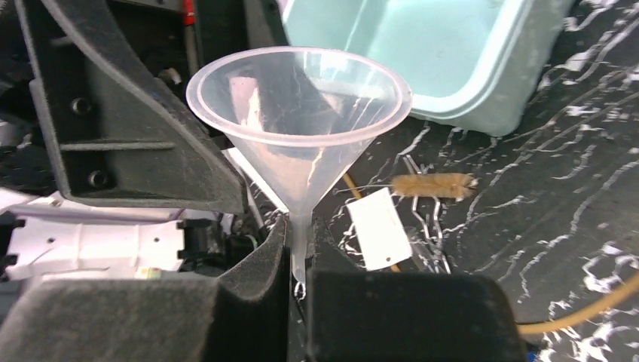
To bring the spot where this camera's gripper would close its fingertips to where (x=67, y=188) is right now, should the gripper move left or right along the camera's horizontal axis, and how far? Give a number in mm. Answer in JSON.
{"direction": "left", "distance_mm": 94}

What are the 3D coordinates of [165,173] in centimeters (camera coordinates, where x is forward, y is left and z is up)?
(12.8, 6.1, 0.4)

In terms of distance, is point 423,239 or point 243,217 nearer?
point 423,239

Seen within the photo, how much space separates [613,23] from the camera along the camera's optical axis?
290 millimetres

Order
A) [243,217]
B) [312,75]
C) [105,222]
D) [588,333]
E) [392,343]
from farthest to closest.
[243,217]
[105,222]
[588,333]
[312,75]
[392,343]

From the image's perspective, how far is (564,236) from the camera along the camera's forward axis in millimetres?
285

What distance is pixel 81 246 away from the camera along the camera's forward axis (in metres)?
0.415

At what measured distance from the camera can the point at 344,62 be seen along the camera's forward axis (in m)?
0.110

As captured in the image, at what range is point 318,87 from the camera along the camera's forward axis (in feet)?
0.371

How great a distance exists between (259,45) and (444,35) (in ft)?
0.976

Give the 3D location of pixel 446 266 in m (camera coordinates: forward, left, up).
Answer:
(0.350, -0.136, -0.088)

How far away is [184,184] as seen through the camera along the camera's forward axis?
12.5 centimetres

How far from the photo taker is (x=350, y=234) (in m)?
0.456

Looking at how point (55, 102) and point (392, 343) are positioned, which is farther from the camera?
point (55, 102)

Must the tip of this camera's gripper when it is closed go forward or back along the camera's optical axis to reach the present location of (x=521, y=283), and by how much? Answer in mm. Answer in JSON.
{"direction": "forward", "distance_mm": 151}

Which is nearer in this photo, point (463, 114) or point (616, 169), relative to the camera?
point (463, 114)

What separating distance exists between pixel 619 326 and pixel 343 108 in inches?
11.61

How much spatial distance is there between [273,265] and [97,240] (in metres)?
0.445

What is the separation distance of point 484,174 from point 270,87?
0.302 m

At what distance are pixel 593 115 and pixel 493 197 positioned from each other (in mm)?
110

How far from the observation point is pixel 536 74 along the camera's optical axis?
31.5cm

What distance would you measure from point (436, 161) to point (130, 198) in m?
0.334

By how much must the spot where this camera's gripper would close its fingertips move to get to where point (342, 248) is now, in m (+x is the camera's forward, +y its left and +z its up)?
(0.311, -0.039, -0.072)

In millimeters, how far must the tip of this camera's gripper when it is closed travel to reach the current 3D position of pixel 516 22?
192

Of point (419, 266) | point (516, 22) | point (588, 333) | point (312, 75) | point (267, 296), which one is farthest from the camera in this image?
point (419, 266)

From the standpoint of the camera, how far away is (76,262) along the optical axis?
40.9cm

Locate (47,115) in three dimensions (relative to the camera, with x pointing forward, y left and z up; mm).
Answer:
(123, 104, 26)
